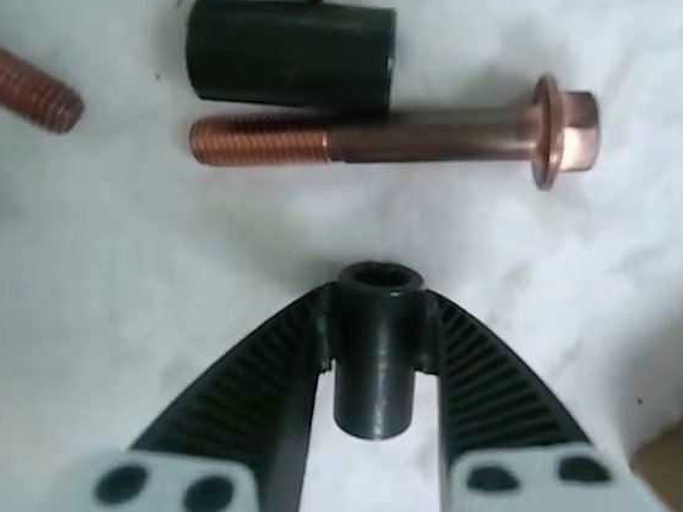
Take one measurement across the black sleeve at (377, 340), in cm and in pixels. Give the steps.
Actual span ≈ 3.9 cm
Edge pixels: (377, 262), (377, 439)
Apparent span = 439 − 262 = 177 px
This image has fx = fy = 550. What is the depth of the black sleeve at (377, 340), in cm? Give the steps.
Depth = focal length × actual span ÷ apparent span = 550 × 3.9 ÷ 177 = 12.1 cm
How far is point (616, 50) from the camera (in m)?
0.104
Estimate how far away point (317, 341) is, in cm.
11.5
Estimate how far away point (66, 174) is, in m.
0.116
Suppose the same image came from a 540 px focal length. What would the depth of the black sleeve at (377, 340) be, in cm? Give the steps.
Depth = focal length × actual span ÷ apparent span = 540 × 3.9 ÷ 177 = 11.9 cm
